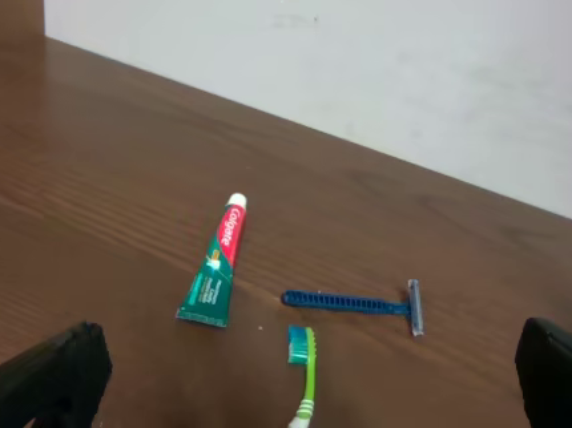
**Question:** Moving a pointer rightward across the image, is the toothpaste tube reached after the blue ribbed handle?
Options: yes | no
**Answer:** no

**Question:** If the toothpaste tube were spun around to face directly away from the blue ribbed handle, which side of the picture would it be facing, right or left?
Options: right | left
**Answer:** left

